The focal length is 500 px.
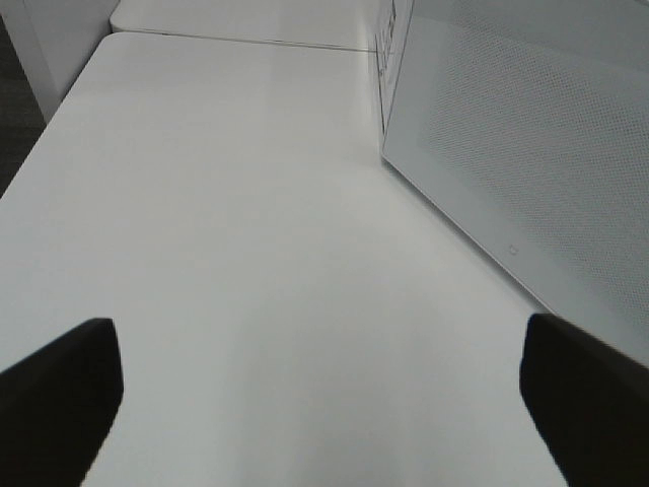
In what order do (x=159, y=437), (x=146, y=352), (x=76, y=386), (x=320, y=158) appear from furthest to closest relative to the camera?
(x=320, y=158)
(x=146, y=352)
(x=159, y=437)
(x=76, y=386)

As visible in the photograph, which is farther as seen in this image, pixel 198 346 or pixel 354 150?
pixel 354 150

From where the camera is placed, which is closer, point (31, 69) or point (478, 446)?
point (478, 446)

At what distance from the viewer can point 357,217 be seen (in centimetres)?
48.2

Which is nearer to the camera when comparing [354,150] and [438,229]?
[438,229]

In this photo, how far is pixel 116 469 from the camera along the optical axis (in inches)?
12.42

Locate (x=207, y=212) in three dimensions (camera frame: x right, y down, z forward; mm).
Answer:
(-108, -8, 471)

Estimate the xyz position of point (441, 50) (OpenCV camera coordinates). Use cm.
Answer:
(9.6, -13.7, 40.3)

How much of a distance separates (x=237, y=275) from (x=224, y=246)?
0.115 ft

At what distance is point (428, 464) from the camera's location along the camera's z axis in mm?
333

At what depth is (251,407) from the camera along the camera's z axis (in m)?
0.349

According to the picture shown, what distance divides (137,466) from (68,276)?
16.9 cm

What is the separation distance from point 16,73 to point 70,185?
1504 millimetres

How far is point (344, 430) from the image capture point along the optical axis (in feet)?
1.125

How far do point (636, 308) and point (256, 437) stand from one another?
10.61 inches

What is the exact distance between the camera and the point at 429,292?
42.9cm

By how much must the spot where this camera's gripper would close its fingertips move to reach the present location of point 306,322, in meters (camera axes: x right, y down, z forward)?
(-0.012, 0.048, 0.278)

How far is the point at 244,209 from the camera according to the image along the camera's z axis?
0.478 metres

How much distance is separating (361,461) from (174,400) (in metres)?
0.133

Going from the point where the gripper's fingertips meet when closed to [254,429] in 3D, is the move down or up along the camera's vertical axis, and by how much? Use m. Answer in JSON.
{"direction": "down", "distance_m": 0.108}

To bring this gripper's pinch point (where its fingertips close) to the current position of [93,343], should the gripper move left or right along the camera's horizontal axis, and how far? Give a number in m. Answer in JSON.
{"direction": "left", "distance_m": 0.048}

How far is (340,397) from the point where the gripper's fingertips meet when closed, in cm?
25.6

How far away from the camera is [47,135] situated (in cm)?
53.0

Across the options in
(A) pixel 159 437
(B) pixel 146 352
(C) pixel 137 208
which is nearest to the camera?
(A) pixel 159 437

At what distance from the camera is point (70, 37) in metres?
0.589

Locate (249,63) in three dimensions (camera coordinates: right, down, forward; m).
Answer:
(-0.094, -0.206, 0.653)

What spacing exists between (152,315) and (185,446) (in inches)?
4.20
